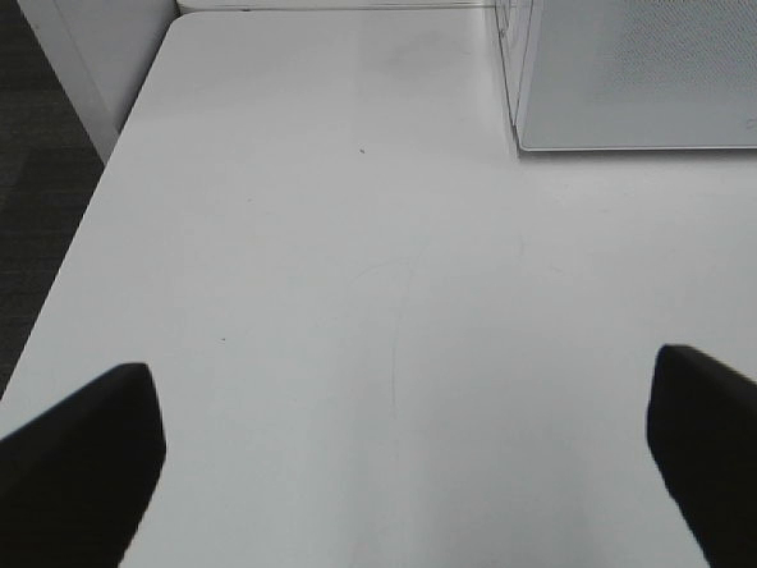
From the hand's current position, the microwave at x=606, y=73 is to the right.
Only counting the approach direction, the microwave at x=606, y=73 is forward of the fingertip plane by 37 cm.
